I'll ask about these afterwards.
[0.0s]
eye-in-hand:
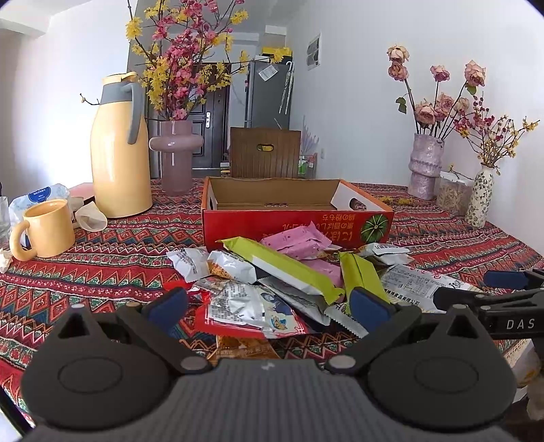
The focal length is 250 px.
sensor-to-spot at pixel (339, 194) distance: 60 centimetres
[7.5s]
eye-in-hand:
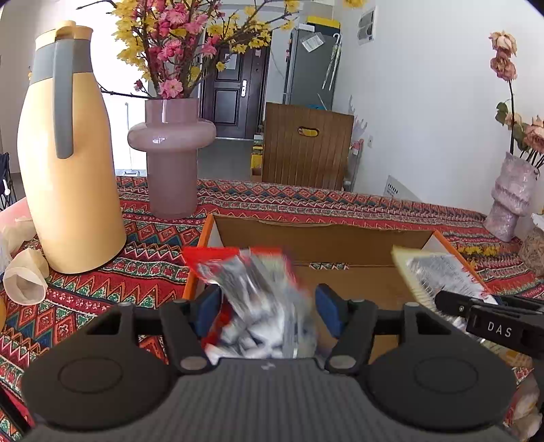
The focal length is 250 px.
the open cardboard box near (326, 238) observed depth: 32 centimetres
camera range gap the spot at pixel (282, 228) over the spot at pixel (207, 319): 21 centimetres
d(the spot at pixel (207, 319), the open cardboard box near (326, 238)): 24 centimetres
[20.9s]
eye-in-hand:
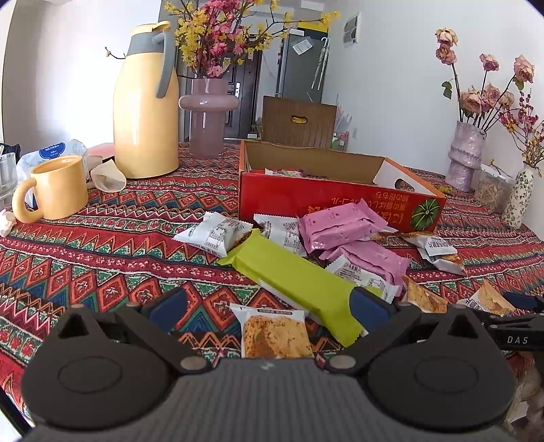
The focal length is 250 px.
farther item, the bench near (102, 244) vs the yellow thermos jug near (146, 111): the yellow thermos jug
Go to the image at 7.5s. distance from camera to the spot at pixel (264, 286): 15 centimetres
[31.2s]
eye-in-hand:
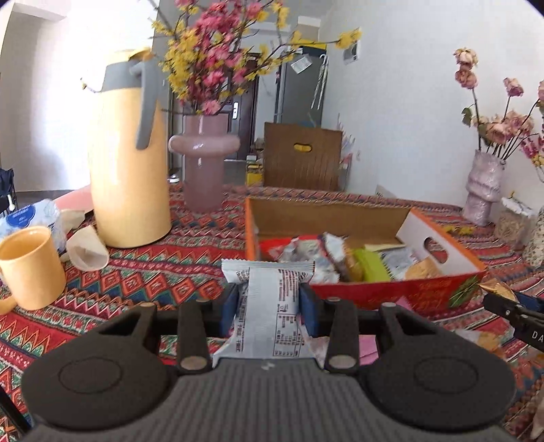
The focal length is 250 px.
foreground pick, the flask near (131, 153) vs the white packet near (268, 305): the white packet
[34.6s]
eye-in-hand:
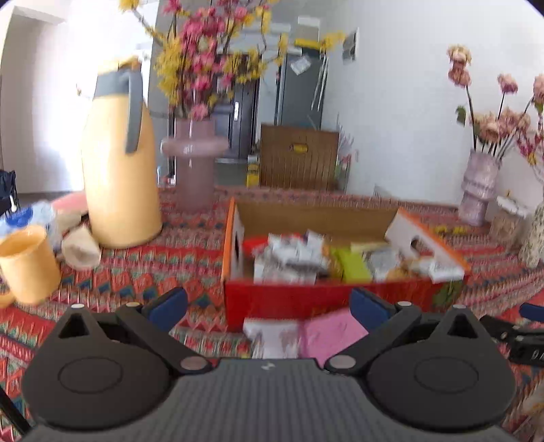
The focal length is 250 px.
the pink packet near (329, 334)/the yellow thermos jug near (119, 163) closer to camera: the pink packet
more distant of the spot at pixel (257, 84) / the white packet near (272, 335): the spot at pixel (257, 84)
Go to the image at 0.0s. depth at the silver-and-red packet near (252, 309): 20 centimetres
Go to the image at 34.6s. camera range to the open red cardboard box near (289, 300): 24 centimetres
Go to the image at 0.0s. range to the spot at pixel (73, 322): 7 centimetres
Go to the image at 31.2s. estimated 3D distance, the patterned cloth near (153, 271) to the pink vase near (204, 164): 25 centimetres
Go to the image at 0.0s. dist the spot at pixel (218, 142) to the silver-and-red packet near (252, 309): 487 centimetres
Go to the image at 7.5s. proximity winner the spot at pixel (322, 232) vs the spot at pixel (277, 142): the spot at pixel (322, 232)
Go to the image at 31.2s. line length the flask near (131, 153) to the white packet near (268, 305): 30 centimetres
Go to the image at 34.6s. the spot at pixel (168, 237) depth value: 43 centimetres
